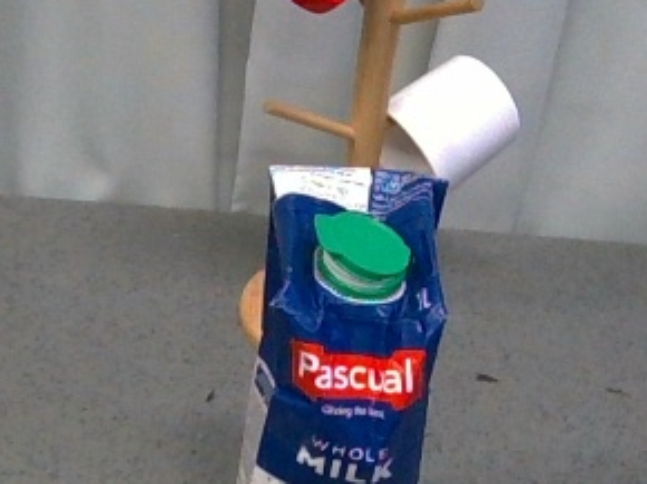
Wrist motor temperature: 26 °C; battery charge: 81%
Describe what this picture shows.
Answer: A blue carton of Pascual whole milk with a green cap stands in front of a wooden mug tree holding a white mug, on a speckled grey surface with a pale curtain behind.
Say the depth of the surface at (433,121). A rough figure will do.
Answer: 52 centimeters
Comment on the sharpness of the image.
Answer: Slightly soft and grainy.
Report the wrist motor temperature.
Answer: The wrist motor temperature is 26 °C.
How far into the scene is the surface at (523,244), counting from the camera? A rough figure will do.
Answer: 72 centimeters
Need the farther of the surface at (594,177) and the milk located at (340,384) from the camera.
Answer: the surface at (594,177)
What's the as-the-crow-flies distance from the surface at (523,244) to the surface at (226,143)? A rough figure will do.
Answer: 25 centimeters
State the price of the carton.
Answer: Can't tell from the photo.
